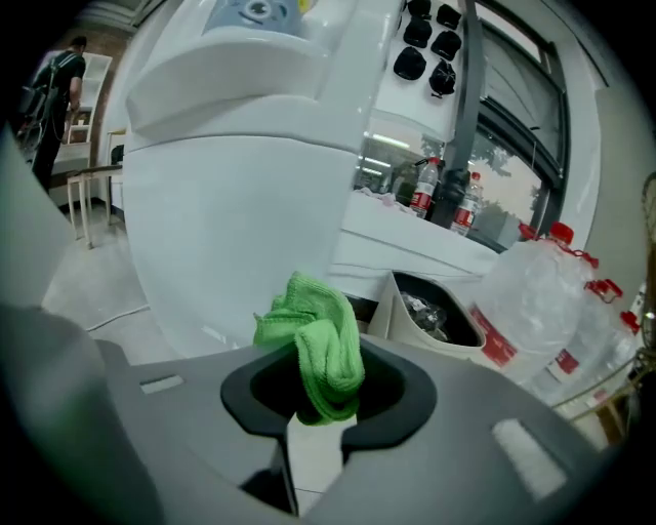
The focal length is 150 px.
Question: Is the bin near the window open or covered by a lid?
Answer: The bin is open at the top, with no lid on it.

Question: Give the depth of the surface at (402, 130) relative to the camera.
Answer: About 0.56m.

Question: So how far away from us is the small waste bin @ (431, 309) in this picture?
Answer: About 0.37m.

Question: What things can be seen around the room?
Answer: There is a green cloth, a bin, large clear bottles with red caps, smaller bottles by the window, a big white fixture, a stool and a person in dark clothes.

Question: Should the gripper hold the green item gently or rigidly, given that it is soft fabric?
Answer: Gently

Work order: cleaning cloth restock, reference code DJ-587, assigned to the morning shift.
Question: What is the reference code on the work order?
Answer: The code is DJ-587.

